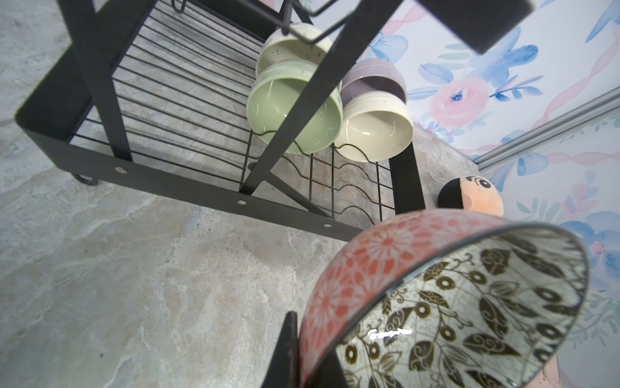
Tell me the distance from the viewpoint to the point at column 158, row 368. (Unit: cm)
Roughly 18.2 centimetres.

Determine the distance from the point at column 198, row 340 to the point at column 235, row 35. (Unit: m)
About 0.405 metres apart.

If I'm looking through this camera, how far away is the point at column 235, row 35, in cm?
About 35.6 centimetres.

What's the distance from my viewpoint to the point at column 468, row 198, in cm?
Around 39.6 centimetres.

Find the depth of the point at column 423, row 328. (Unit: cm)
I'd say 12.3 centimetres.

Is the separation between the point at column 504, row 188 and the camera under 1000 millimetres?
yes

